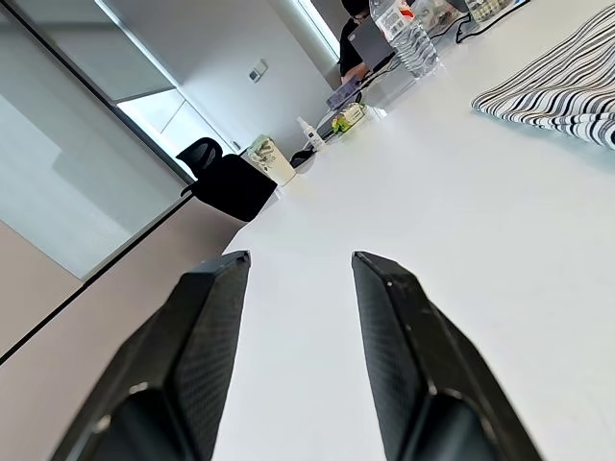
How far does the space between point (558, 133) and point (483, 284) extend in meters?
0.138

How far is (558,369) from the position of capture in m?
0.115

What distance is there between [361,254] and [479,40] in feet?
2.038

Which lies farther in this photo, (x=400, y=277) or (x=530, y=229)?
(x=530, y=229)

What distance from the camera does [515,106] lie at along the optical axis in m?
0.270

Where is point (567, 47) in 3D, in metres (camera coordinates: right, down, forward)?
(0.255, -0.196, 0.281)

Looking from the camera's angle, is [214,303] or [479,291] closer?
[214,303]

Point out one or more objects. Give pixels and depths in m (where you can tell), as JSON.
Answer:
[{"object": "cup", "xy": [272, 159], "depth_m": 0.882}, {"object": "dark chair", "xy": [227, 182]}]

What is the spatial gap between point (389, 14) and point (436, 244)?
2.002 ft

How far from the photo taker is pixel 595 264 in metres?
0.133

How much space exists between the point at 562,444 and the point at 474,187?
0.184 meters

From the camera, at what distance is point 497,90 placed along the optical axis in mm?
322

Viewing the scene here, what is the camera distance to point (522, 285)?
0.496ft

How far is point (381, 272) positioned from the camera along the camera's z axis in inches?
2.97

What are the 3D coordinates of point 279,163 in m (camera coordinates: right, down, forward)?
(-0.093, -0.252, 0.889)

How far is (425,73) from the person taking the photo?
62.8 centimetres

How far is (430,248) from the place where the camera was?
220 mm

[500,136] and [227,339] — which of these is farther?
[500,136]
